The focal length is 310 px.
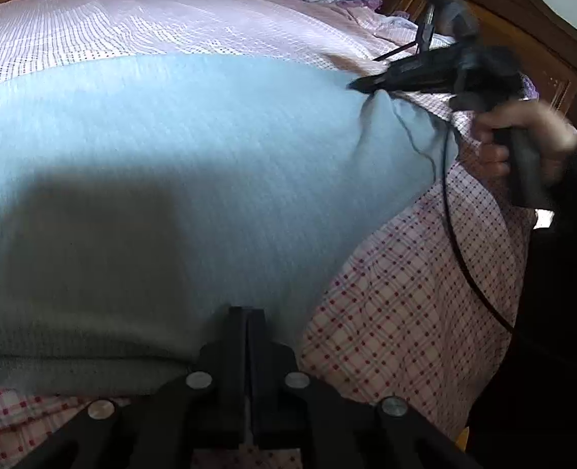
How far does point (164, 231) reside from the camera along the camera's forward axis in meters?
0.12

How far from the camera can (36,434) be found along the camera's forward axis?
2.48 inches

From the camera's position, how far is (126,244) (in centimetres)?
11.3

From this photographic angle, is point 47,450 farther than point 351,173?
No

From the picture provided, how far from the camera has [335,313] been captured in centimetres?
13.2

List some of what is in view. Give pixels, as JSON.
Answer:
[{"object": "black tripod", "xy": [427, 32]}, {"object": "checked bed sheet", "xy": [398, 318]}, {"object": "wooden headboard", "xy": [510, 23]}]

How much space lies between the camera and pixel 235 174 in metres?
0.16

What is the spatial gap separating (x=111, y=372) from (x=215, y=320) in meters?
0.04

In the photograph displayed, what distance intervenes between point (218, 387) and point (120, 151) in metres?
0.13

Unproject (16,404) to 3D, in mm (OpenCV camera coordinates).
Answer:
(-91, 60, 65)

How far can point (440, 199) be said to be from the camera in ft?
0.71

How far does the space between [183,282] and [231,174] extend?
6.5 cm

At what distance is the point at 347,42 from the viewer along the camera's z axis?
64.0 cm

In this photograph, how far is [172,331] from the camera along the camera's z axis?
0.330ft

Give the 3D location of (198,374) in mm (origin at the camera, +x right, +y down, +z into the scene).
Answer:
(-23, 38, 76)

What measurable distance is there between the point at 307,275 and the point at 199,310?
0.161 feet

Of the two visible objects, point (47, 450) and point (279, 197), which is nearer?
point (47, 450)

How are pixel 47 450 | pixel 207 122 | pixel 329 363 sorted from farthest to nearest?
1. pixel 207 122
2. pixel 329 363
3. pixel 47 450
